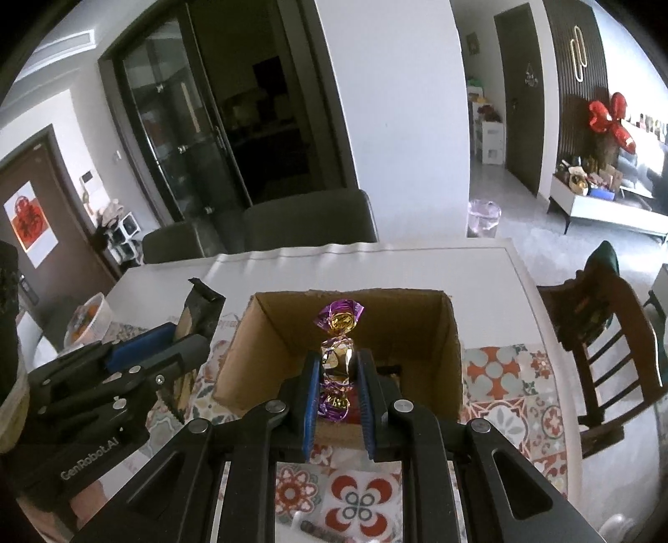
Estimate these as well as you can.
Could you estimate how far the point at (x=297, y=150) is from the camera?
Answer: That's 1.368 m.
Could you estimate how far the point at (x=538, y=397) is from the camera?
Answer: That's 0.259 m.
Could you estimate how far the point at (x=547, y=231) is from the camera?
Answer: That's 1.545 m.
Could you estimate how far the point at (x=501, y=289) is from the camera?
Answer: That's 0.413 m.
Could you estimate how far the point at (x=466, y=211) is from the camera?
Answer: That's 1.241 m.
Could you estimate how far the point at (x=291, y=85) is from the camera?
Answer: That's 1.079 m.
